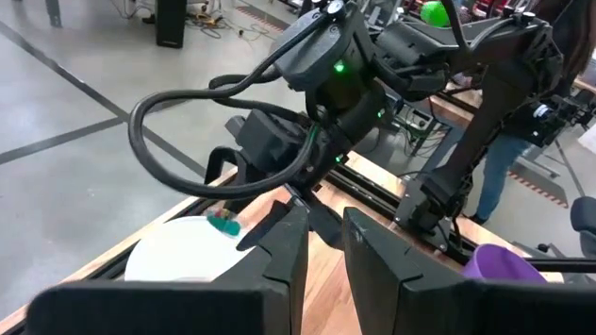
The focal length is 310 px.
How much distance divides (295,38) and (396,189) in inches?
24.76

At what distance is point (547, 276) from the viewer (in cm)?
69.9

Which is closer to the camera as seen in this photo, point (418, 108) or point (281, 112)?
point (281, 112)

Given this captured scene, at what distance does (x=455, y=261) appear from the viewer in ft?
2.144

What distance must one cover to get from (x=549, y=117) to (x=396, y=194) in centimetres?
115.6

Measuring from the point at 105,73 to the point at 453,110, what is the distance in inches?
98.96

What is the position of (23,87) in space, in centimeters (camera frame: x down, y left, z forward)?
(-52.3, 179.3, 198.4)

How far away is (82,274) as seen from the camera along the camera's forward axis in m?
0.396

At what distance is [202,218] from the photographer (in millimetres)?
393

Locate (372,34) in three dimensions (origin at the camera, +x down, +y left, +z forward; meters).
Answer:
(-0.132, -0.073, 0.301)

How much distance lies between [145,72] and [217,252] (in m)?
2.674

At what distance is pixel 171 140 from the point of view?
203.4cm

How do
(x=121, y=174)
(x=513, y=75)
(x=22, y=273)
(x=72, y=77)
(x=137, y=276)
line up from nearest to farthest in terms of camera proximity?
(x=137, y=276) → (x=513, y=75) → (x=22, y=273) → (x=121, y=174) → (x=72, y=77)

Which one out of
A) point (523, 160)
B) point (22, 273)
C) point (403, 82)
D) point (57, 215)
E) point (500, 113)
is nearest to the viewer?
point (403, 82)

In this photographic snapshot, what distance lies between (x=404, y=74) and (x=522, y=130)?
1617 mm

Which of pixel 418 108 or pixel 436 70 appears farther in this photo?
pixel 418 108

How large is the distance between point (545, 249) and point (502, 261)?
2.374 meters

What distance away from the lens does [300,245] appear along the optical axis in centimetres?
7.5

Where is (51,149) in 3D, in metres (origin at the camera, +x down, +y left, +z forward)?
(-0.098, 1.354, 1.666)

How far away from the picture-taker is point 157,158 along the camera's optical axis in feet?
6.110

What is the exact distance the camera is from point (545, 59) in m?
0.379

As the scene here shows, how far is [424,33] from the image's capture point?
0.951 ft
